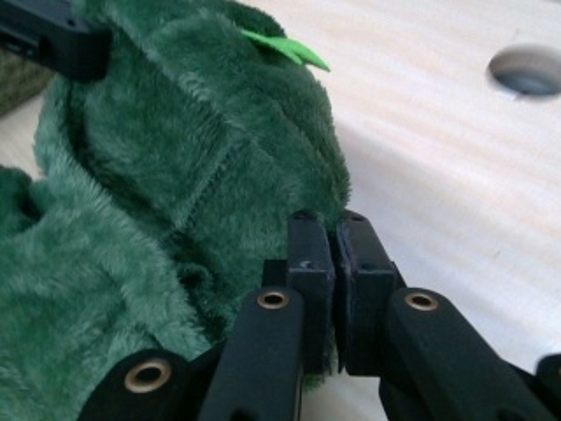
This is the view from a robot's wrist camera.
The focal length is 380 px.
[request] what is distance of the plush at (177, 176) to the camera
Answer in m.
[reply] Close to 0.120 metres.
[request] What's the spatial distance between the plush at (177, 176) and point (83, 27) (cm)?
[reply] Around 4.8 centimetres, point to point.
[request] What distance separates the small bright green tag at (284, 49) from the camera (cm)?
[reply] 11.4 centimetres from the camera.
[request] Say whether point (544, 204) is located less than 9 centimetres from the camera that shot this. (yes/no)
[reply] No.
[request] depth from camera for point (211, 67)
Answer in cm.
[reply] Roughly 9.5 centimetres.
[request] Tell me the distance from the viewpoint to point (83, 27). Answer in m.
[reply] The depth is 0.106 metres.
